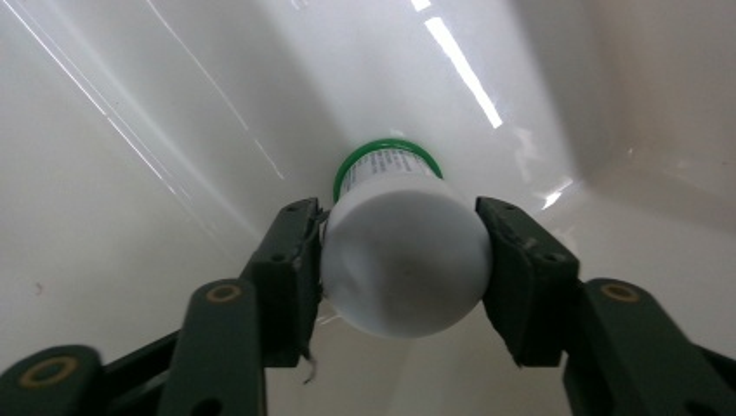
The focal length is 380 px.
Tell me the distance from the camera to the white bottle at (400, 252). Answer in centimetres.
8.3

Has pixel (363, 89) got more than 6 cm of space between it and the camera? Write 1 for yes and 0 for no.
1

Report the depth value at pixel (19, 89). Answer in centimetres.
11.8

Along the viewing direction, how far away is pixel (297, 257)? Answer in centimetres.
7.4

